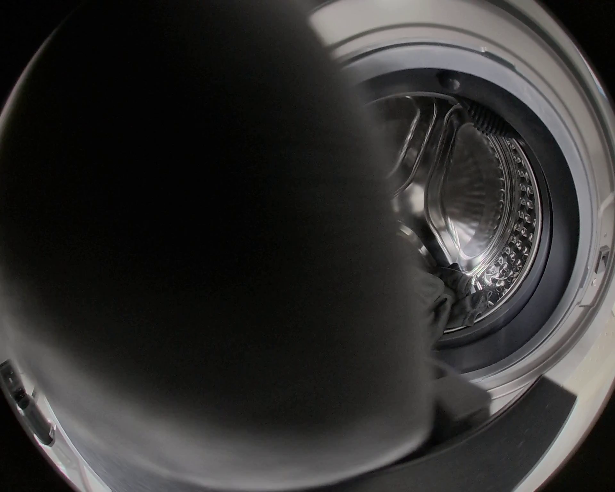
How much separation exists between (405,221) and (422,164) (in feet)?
0.421

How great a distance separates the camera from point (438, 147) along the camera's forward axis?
0.247 m

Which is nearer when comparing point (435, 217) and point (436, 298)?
point (436, 298)

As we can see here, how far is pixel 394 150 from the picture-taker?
0.970 ft

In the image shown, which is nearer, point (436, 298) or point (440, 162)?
point (436, 298)

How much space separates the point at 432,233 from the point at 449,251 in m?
0.065

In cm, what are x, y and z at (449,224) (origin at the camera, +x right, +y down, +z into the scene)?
(31.0, -4.6, 29.7)

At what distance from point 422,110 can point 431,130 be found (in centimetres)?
4.9

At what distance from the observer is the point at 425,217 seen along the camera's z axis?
0.312 m

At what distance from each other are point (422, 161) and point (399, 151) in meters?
0.051

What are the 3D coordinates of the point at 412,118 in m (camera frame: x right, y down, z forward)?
(0.211, -0.257, 0.250)

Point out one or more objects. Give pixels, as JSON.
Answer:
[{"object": "drum", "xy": [487, 210]}]

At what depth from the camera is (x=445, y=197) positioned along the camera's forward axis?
0.921 ft

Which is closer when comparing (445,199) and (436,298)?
(436,298)

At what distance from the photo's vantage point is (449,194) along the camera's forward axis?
0.276 meters

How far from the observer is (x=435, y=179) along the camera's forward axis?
273 millimetres

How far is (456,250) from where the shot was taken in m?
0.309

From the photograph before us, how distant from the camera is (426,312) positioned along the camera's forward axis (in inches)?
7.93
